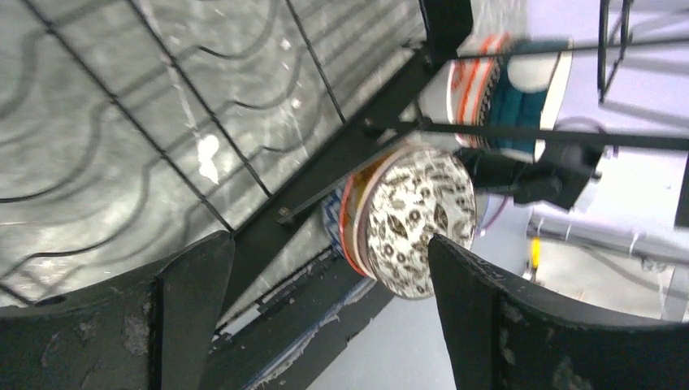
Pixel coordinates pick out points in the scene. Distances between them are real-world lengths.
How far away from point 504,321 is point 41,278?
22.0 cm

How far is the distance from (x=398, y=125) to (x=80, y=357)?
21.3 centimetres

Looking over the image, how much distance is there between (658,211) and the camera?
37.0cm

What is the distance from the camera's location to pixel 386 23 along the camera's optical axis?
33.6 cm

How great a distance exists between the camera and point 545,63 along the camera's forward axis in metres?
0.292

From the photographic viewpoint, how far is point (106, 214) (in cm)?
19.7

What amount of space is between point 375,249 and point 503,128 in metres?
0.120

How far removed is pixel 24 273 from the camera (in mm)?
176

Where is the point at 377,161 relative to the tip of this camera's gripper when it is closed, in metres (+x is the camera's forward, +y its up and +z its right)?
(0.104, 0.043, 0.030)

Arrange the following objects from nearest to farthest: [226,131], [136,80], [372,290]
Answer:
1. [136,80]
2. [226,131]
3. [372,290]

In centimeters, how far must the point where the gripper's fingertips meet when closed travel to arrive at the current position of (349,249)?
11.4

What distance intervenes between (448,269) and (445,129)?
121 mm

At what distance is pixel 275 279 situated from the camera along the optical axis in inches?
11.59

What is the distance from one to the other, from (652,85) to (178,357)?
74.8 centimetres

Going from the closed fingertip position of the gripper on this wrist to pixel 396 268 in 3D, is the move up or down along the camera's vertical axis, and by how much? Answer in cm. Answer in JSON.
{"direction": "down", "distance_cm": 4.0}

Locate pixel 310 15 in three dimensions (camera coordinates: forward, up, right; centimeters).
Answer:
(27.3, 14.2, -2.6)

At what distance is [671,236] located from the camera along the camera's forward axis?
37.7cm

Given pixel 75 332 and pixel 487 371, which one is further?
pixel 487 371

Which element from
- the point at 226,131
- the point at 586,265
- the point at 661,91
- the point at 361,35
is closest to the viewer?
the point at 226,131

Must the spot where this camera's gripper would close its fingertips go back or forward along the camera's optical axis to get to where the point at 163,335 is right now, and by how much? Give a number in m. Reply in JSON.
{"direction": "back", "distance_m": 0.057}

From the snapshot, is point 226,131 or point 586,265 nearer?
point 226,131

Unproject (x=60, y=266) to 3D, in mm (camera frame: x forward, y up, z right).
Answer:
(186, -37, -152)

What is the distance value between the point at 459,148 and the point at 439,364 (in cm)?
34.1

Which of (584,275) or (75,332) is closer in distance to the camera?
(75,332)

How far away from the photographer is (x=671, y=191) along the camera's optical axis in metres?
0.374

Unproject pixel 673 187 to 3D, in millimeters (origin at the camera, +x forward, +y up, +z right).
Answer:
(377, 11, 359)

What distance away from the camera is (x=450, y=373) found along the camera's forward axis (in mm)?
598
